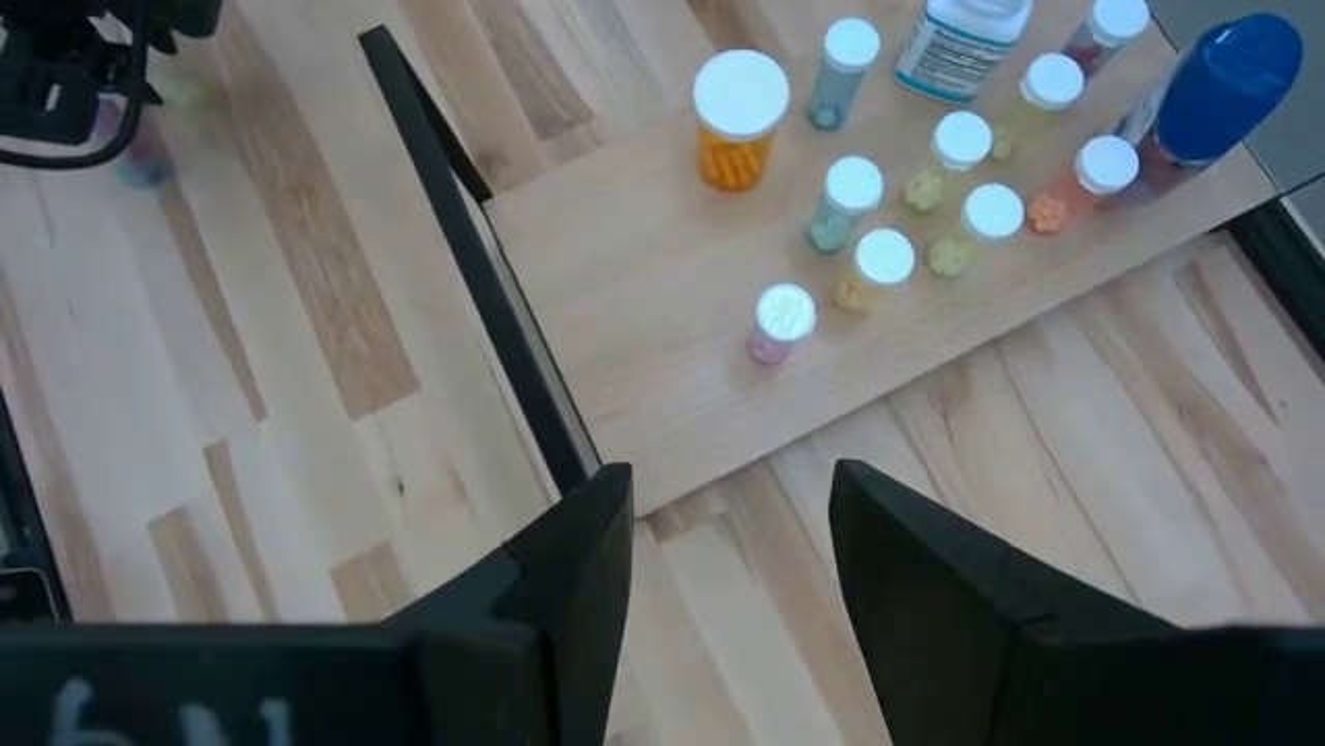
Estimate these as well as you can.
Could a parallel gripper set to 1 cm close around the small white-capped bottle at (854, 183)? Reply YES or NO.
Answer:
NO
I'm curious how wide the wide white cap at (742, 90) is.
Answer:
4.5 cm
